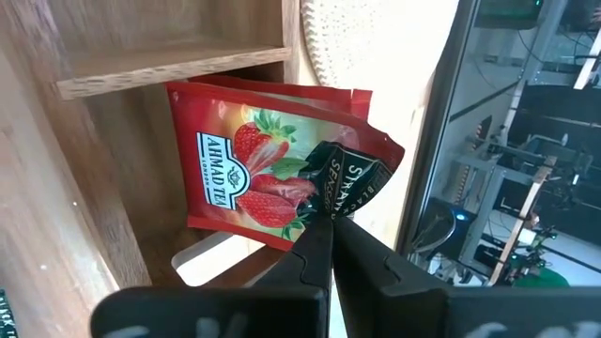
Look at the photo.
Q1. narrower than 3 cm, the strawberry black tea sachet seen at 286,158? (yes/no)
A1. no

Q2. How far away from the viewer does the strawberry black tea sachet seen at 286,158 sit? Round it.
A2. 10 cm

